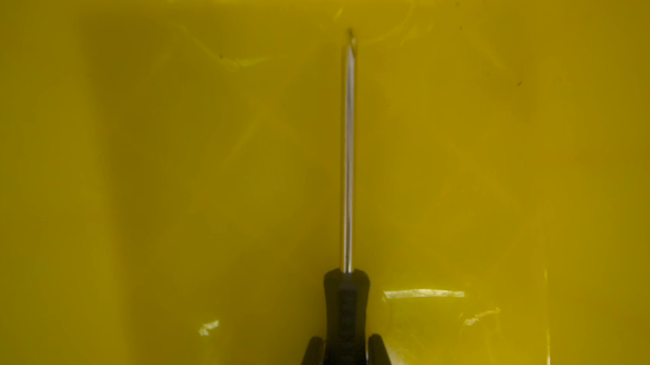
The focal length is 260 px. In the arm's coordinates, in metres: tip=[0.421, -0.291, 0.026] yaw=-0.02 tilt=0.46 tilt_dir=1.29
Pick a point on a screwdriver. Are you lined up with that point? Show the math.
Screwdriver: pixel (348, 155)
Spot straight below the gripper: (342, 350)
Offset right in the image ≈ 0.003 m
Offset up in the image ≈ 0.065 m
Image right, in the arm's axes = (cos(yaw), sin(yaw)) = (cos(-0.02), sin(-0.02)) = (1.000, -0.020)
Image up, in the arm's axes = (-sin(yaw), cos(yaw)) = (0.020, 1.000)
Move = offset right * image right + offset up * image up = 0.003 * (1.000, -0.020) + 0.065 * (0.020, 1.000) = (0.004, 0.065) m
Goal = tip + move = (0.421, -0.291) + (0.004, 0.065) = (0.425, -0.226) m
Distance to move = sqrt(0.004^2 + 0.065^2) = 0.065 m
Lined up (within 0.02 m)? 0.065 >= 0.02, so no
